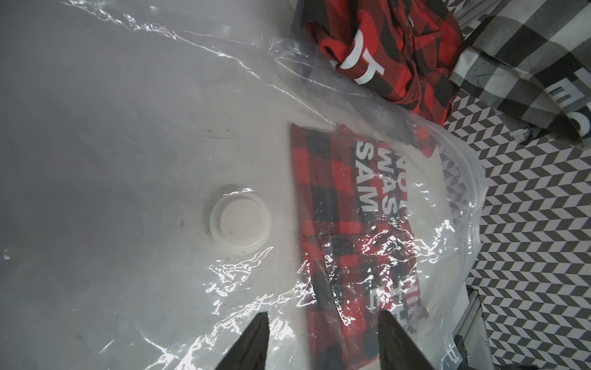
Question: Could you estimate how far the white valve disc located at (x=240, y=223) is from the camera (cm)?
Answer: Around 19.0 cm

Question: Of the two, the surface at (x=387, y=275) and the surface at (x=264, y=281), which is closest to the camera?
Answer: The surface at (x=264, y=281)

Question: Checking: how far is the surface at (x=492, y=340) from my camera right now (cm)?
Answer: Around 60.4 cm

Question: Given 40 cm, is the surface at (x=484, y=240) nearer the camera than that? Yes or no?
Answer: No

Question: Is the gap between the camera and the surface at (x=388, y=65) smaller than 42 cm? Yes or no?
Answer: Yes

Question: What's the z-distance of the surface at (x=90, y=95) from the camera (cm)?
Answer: Around 14.8 cm

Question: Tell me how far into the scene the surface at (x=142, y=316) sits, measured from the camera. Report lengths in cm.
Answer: Around 14.5 cm

